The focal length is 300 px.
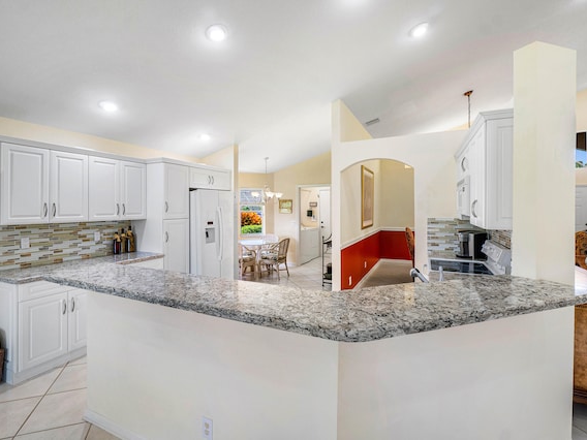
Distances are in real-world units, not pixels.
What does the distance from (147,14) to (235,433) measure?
8.40 feet

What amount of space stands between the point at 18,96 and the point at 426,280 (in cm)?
352

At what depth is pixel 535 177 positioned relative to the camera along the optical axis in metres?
1.42

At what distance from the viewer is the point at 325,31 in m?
2.57

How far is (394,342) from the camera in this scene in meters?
1.16

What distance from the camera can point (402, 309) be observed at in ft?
3.34

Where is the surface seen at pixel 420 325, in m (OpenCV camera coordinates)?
(0.38, 0.32, 0.92)

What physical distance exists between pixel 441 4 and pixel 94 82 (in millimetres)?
3043

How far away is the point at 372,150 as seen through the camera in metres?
4.34

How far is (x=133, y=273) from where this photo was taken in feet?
5.10

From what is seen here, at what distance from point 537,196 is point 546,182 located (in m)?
0.08

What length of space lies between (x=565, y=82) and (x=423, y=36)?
6.42ft

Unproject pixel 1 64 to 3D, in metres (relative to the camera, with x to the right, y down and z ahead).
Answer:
(-2.17, -1.16, 2.12)

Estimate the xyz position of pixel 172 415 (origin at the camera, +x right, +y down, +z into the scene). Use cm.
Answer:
(-62, 99, 149)

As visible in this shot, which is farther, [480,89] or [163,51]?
[480,89]

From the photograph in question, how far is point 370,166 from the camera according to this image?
22.6 feet

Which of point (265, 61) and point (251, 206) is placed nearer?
point (265, 61)

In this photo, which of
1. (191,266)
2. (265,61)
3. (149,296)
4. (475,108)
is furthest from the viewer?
(475,108)

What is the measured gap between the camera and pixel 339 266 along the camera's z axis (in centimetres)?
448

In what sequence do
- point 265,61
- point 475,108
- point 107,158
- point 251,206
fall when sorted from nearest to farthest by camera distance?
point 265,61
point 107,158
point 475,108
point 251,206

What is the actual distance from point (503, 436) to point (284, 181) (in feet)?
23.7

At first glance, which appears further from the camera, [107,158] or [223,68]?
[107,158]

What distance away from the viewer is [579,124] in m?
5.93
